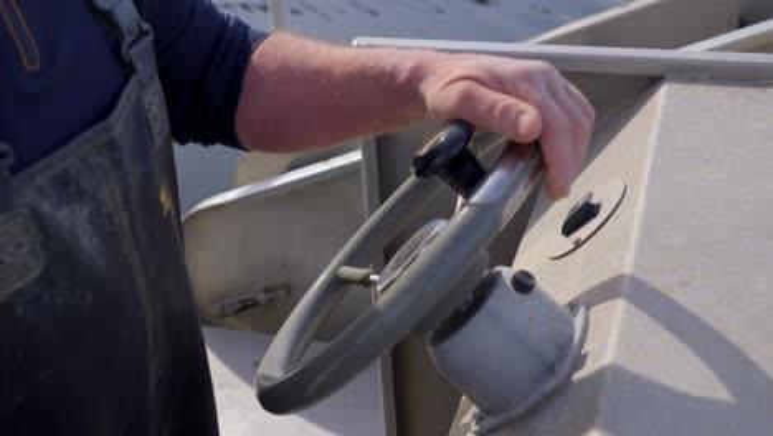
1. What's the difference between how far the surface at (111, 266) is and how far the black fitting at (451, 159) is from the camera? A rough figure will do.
That's about 0.3 metres.
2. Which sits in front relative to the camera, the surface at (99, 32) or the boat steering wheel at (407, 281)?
The boat steering wheel at (407, 281) is closer.
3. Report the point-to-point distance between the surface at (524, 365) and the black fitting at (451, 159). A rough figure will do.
~0.2 metres
